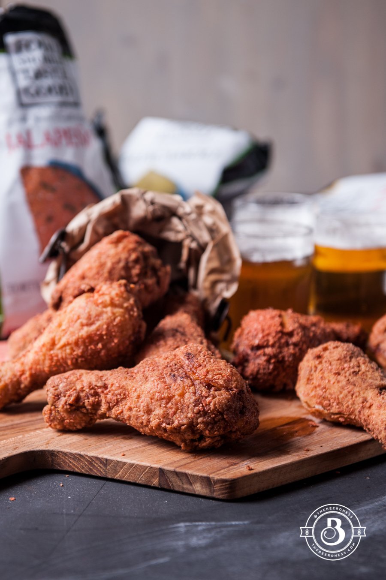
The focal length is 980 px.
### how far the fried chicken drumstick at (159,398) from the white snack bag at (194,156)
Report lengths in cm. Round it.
41

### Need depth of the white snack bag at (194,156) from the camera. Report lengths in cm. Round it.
94

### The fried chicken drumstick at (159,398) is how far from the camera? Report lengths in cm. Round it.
58

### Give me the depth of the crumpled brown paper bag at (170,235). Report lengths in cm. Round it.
74

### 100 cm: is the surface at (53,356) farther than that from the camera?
No.

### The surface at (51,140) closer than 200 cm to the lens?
Yes.

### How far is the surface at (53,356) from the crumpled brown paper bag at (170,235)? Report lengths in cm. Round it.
15

